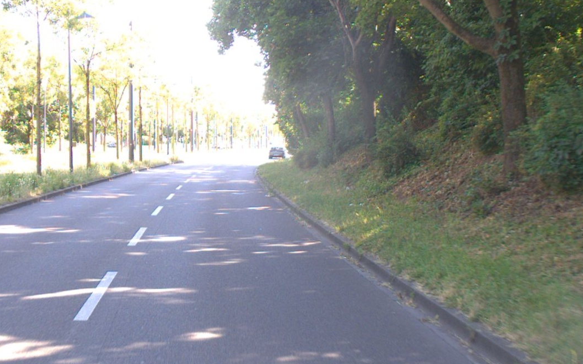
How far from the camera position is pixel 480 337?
727cm

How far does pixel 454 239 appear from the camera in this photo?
448 inches

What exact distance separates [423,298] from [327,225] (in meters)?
7.45

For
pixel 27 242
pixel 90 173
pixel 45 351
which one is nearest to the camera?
pixel 45 351

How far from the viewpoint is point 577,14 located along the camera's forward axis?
66.6 feet

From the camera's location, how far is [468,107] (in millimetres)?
19983

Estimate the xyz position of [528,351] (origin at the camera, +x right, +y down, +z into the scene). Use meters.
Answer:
(1.67, 1.14, 6.57)

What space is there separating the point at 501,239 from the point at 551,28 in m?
10.7

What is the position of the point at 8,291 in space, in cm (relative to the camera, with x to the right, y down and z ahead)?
(-294, 109, 912)

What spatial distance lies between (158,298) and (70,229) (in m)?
7.50

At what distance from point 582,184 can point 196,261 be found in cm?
501

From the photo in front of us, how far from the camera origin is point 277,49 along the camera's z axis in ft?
82.3

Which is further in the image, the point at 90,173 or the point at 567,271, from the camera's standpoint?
the point at 90,173

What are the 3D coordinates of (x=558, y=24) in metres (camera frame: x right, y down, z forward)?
(5.70, -3.23, 19.63)

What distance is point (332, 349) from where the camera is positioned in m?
7.06

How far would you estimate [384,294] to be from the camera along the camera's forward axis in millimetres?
9723

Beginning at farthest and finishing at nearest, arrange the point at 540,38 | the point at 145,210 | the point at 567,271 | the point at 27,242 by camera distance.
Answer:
the point at 145,210
the point at 540,38
the point at 27,242
the point at 567,271

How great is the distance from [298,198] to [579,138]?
12.0 meters

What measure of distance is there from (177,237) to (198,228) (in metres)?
1.86

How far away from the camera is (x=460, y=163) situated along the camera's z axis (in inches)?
705

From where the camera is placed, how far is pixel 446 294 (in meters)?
8.77

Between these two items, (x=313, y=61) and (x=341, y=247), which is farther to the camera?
(x=313, y=61)

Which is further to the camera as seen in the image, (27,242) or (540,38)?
(540,38)
